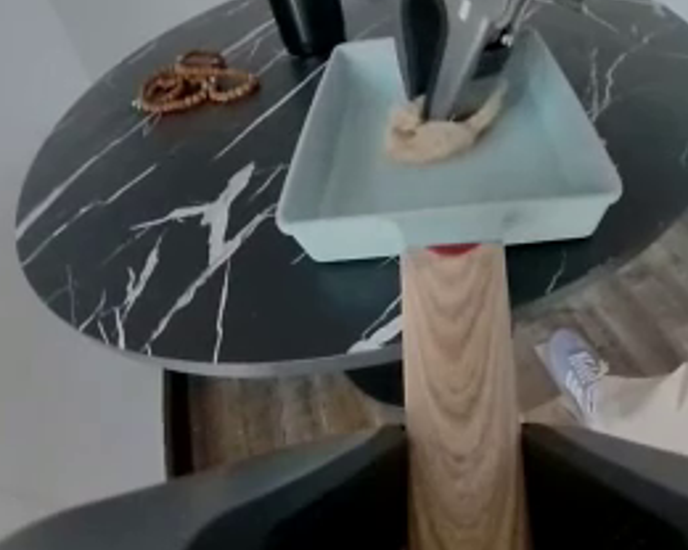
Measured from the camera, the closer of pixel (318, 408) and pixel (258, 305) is pixel (258, 305).
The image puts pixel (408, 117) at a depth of 23.3 cm.
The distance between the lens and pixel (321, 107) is 25.1 cm.
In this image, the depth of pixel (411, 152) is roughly 22.6 cm.
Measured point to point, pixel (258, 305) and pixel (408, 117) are 14.1 cm apart.
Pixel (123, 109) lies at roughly 43.5 cm from the camera.
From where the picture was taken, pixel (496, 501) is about 8.5 cm away.
